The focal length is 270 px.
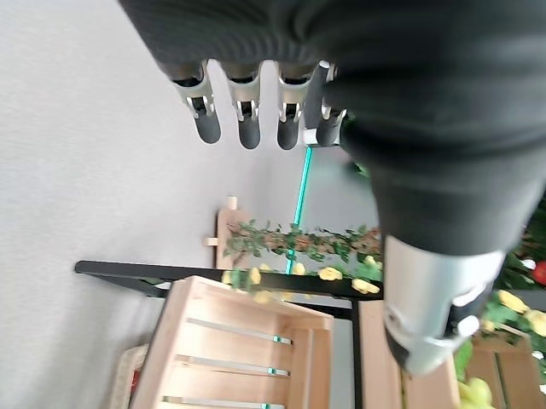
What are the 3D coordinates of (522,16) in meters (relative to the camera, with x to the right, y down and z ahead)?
(0.038, -0.032, 0.041)

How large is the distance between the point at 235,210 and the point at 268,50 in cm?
139.5

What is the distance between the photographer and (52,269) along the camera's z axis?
682 millimetres

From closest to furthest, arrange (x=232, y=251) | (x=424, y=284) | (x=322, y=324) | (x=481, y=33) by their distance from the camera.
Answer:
(x=481, y=33)
(x=424, y=284)
(x=322, y=324)
(x=232, y=251)

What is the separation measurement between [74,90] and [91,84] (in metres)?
0.062

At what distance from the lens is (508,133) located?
4.9 cm

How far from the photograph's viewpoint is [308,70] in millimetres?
113

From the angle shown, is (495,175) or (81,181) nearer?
(495,175)

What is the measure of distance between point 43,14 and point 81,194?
1.603ft

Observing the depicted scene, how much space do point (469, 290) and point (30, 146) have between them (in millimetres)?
912

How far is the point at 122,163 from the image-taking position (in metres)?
0.888

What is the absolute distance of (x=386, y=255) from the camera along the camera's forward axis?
0.263ft

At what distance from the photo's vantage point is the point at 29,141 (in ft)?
2.165

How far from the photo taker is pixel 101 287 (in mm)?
788

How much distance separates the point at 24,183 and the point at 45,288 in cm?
26.1

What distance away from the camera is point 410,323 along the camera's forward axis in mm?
84

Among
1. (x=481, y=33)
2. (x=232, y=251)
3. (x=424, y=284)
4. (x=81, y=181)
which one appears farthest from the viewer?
(x=232, y=251)

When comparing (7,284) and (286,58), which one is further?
(7,284)

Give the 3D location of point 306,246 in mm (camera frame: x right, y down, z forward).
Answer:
(119, 117, 1150)

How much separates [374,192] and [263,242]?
48.34 inches

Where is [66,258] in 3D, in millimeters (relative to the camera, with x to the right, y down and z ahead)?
(-566, 104, 713)

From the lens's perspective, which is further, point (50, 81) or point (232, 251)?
point (232, 251)

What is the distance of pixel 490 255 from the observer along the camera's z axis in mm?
64
